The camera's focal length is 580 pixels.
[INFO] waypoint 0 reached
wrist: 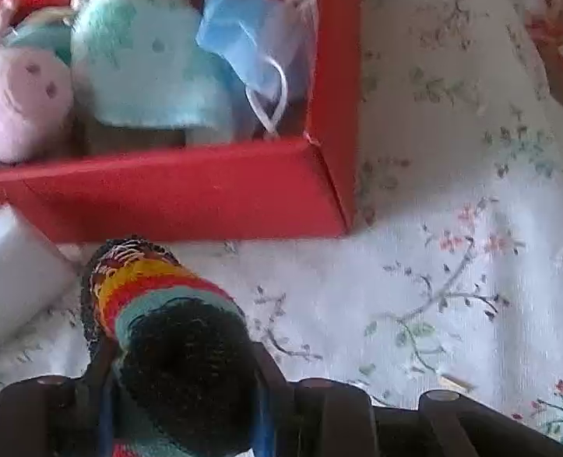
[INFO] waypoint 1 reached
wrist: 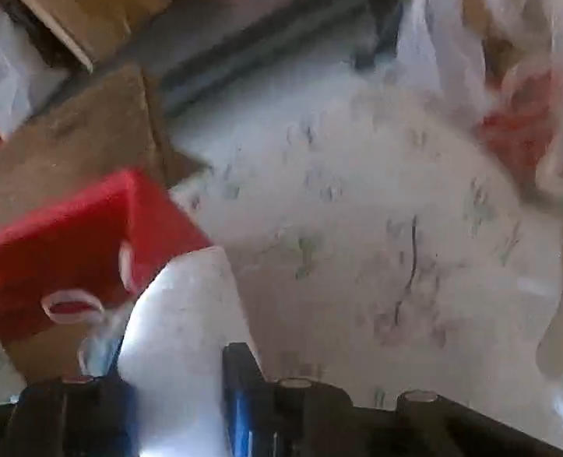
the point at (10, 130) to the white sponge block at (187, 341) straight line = 57.6 cm
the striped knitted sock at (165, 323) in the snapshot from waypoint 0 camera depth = 11.2 cm
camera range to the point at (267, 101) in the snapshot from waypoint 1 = 62.7 cm
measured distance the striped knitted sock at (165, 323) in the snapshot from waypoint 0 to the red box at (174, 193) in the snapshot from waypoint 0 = 14.3 cm
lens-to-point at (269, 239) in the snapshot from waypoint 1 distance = 26.4 cm
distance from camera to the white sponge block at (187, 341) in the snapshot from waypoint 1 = 11.1 cm
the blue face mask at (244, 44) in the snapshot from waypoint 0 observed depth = 23.1 cm
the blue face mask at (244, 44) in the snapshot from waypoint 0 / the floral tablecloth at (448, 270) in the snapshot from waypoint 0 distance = 12.7 cm
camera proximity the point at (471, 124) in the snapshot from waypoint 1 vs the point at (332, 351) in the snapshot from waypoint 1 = the point at (332, 351) in the snapshot from waypoint 1
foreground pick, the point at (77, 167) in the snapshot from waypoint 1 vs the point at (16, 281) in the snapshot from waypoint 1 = the point at (16, 281) in the snapshot from waypoint 1
